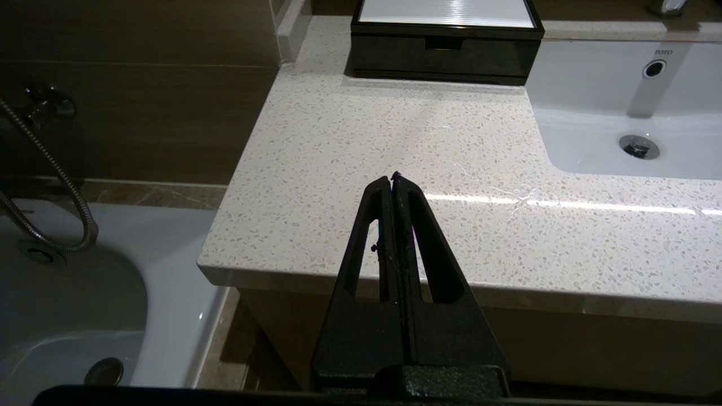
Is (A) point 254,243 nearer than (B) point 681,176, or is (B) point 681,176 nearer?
(A) point 254,243

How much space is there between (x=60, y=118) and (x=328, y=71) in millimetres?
473

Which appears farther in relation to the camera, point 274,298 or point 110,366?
point 110,366

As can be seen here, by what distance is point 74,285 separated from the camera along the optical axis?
0.756 m

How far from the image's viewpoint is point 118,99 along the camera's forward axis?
1.841 feet

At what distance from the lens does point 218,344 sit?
517 millimetres

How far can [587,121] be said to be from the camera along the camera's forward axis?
61.6 centimetres

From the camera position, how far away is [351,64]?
19.20 inches

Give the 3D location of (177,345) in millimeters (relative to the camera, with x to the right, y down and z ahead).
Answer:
(-249, 184, 487)

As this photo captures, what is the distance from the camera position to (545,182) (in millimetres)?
348

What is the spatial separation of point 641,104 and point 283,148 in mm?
598

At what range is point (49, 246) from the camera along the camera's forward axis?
649 millimetres

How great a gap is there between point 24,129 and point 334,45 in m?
0.439

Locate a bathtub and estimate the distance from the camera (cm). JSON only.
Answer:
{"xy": [170, 270], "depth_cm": 55.8}

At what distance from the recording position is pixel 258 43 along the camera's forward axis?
1.542 feet

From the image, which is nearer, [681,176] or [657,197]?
[657,197]

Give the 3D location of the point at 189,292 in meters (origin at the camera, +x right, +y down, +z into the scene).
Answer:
(-0.254, 0.125, 0.534)

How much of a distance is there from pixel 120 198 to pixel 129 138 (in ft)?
0.424
